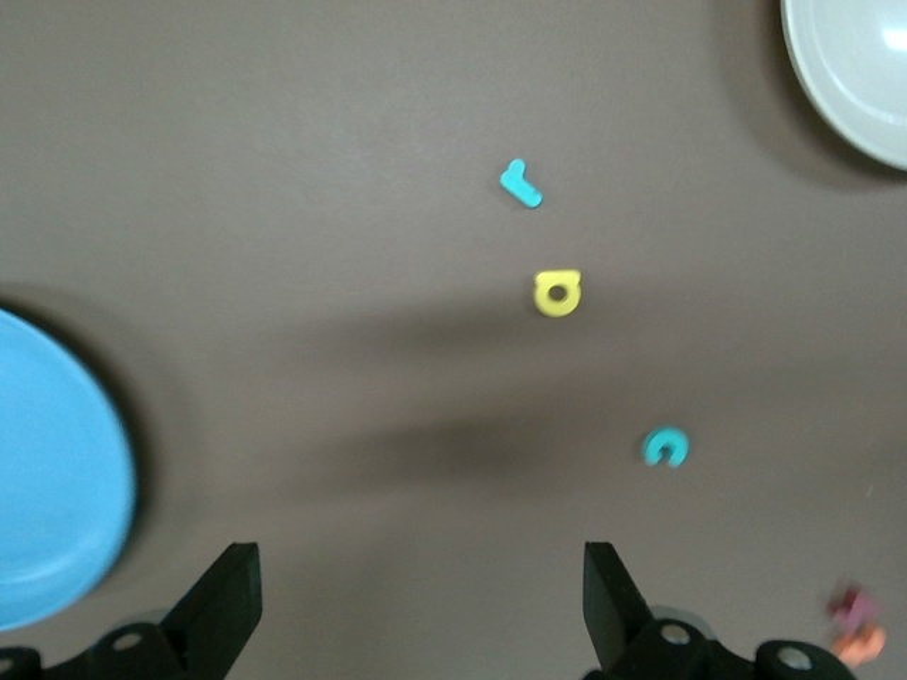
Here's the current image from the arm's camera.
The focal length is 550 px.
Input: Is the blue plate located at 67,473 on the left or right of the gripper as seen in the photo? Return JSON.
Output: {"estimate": "left"}
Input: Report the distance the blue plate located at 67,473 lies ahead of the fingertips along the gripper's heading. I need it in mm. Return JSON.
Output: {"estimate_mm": 150}
